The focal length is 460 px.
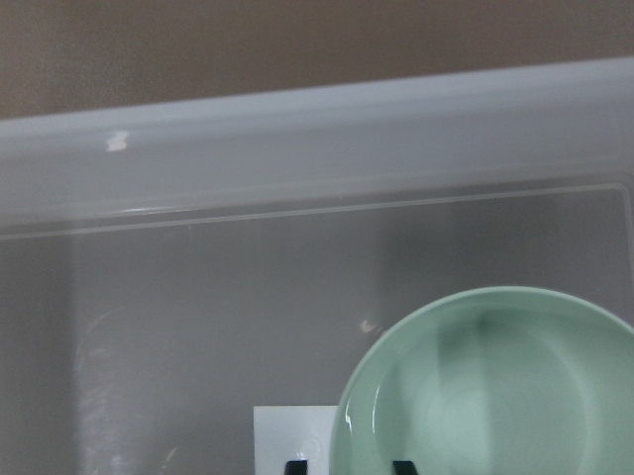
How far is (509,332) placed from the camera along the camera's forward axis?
195 millimetres

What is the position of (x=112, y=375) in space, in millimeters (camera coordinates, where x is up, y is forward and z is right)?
(-71, 241, -107)

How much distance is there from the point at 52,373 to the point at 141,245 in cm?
8.2

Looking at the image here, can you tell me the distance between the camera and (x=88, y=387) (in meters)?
0.241

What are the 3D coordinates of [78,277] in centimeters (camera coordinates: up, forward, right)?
(-2.0, 24.4, -12.6)

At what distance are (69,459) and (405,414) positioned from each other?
177 mm

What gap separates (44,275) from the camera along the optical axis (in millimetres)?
244

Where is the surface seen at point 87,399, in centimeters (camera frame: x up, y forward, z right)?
(-8.4, 24.1, -12.0)

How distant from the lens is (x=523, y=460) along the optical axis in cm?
19.4

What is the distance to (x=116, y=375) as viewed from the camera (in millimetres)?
241

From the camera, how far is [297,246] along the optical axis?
239 millimetres

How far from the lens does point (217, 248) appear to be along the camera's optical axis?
24.1 centimetres

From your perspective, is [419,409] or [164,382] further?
[164,382]

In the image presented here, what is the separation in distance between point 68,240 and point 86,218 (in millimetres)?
15

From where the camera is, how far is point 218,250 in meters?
0.241

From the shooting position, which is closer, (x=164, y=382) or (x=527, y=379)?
(x=527, y=379)

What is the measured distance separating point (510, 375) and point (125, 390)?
7.45 inches

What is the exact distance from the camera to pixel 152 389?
240 mm

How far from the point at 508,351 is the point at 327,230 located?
10.2 centimetres
